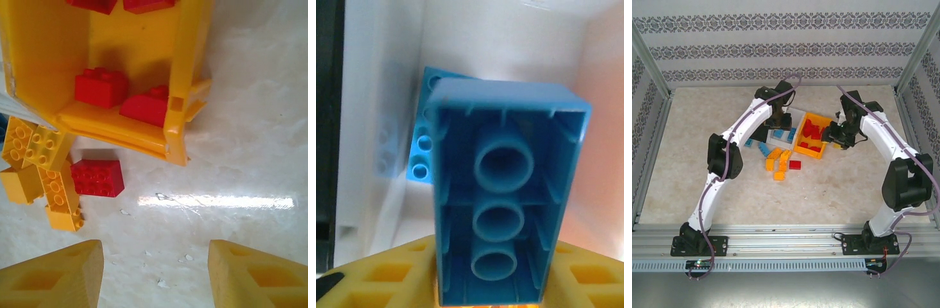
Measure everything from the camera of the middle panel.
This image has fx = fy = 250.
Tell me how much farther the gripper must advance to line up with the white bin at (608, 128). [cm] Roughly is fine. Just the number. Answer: 5
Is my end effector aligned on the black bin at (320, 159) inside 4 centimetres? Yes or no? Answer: No.
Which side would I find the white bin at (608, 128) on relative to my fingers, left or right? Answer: right
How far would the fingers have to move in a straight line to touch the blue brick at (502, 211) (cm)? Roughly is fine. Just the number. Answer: 3
